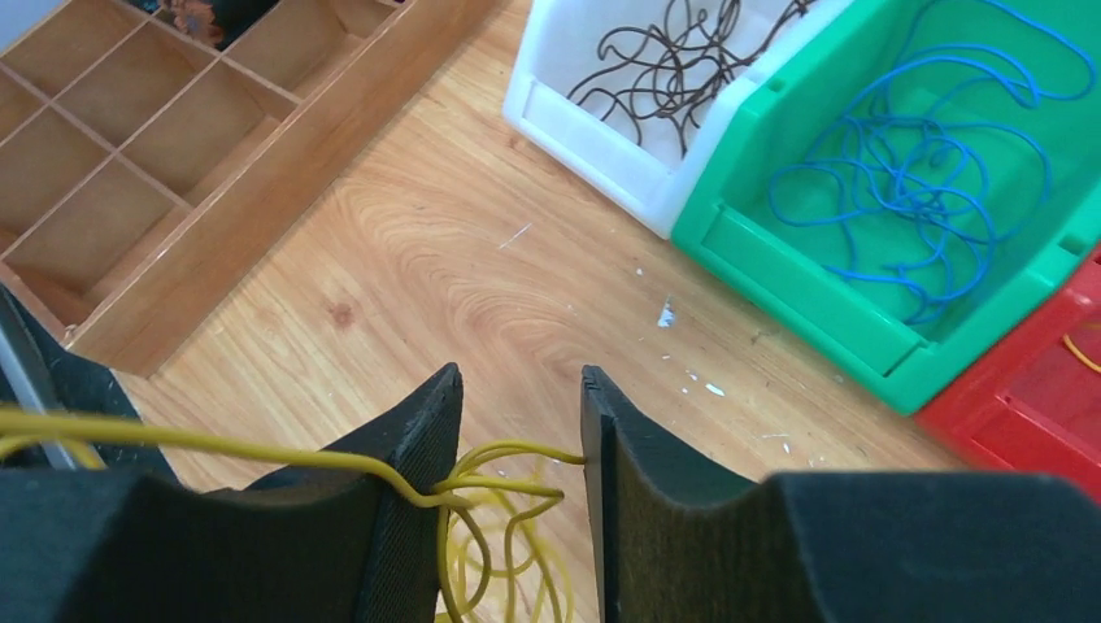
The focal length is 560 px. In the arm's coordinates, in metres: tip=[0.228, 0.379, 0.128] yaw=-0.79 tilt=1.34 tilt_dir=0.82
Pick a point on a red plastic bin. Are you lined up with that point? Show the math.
Red plastic bin: at (1014, 415)
Spot straight below the gripper: (575, 466)
Error right in the image ≈ 0.156 m
Error up in the image ≈ 0.002 m
Image right, in the arm's axes = (cos(yaw), sin(yaw)) = (cos(-0.79), sin(-0.79)) = (0.704, -0.710)
Image up, in the arm's axes = (-sin(yaw), cos(yaw)) = (0.710, 0.704)
Move = error right · image right + error up · image up = 0.156 · (0.704, -0.710) + 0.002 · (0.710, 0.704) = (0.111, -0.109) m
New position = tip + move = (0.228, 0.379) + (0.111, -0.109) = (0.339, 0.270) m
Length of the move = √(0.111² + (-0.109)²) = 0.156 m
Lined up (within 0.02 m)? 0.156 ≥ 0.02, so no
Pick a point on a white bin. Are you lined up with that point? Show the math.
White bin: at (644, 178)
Spot straight below the gripper: (575, 466)
Error right in the image ≈ 0.042 m
Error up in the image ≈ 0.122 m
Image right, in the arm's axes = (cos(yaw), sin(yaw)) = (cos(-0.79), sin(-0.79)) = (0.704, -0.710)
Image up, in the arm's axes = (-sin(yaw), cos(yaw)) = (0.710, 0.704)
Move = error right · image right + error up · image up = 0.042 · (0.704, -0.710) + 0.122 · (0.710, 0.704) = (0.116, 0.056) m
New position = tip + move = (0.228, 0.379) + (0.116, 0.056) = (0.344, 0.435) m
Length of the move = √(0.116² + 0.056²) = 0.129 m
Lined up (within 0.02 m)? 0.129 ≥ 0.02, so no
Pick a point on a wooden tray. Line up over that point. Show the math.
Wooden tray: at (177, 143)
Spot straight below the gripper: (575, 466)
Error right in the image ≈ -0.240 m
Error up in the image ≈ 0.198 m
Image right, in the arm's axes = (cos(yaw), sin(yaw)) = (cos(-0.79), sin(-0.79)) = (0.704, -0.710)
Image up, in the arm's axes = (-sin(yaw), cos(yaw)) = (0.710, 0.704)
Move = error right · image right + error up · image up = -0.240 · (0.704, -0.710) + 0.198 · (0.710, 0.704) = (-0.028, 0.310) m
New position = tip + move = (0.228, 0.379) + (-0.028, 0.310) = (0.200, 0.689) m
Length of the move = √((-0.028)² + 0.310²) = 0.311 m
Lined up to begin with (within 0.02 m)? 0.311 ≥ 0.02, so no
